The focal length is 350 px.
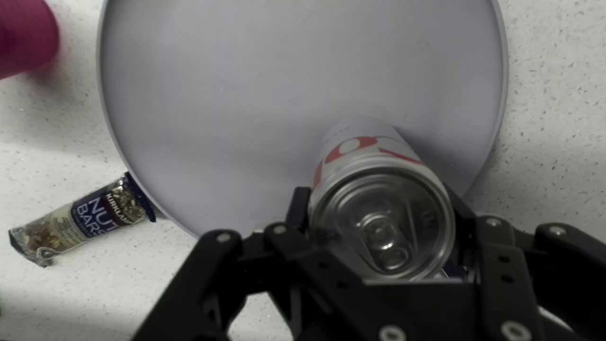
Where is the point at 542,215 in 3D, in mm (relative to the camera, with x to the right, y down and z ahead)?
(177, 37, 259)

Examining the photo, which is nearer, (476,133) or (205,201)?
(476,133)

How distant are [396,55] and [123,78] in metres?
0.184

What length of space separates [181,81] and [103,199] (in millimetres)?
117

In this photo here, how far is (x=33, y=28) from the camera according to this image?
0.218 m

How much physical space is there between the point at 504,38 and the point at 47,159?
34.2 centimetres

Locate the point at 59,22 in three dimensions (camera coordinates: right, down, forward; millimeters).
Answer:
(-168, -98, 236)

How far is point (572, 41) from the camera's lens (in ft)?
0.691

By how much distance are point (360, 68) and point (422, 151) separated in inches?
2.91

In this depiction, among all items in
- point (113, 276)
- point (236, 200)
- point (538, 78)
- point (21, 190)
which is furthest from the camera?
point (113, 276)

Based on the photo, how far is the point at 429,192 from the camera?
0.444 ft

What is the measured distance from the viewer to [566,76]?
219 mm

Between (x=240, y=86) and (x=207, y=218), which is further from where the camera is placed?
(x=207, y=218)

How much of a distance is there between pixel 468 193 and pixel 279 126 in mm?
149

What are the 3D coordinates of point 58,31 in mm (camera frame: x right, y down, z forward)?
(-171, -93, 239)

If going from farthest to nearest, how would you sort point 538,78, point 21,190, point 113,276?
point 113,276, point 21,190, point 538,78

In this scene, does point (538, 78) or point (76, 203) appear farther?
point (76, 203)

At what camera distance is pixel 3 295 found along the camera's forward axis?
0.353 m

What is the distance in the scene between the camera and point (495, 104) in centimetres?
21.9

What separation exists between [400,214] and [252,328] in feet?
0.846

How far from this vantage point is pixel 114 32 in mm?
223

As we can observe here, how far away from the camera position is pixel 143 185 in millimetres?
261

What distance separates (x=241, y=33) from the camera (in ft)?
0.736
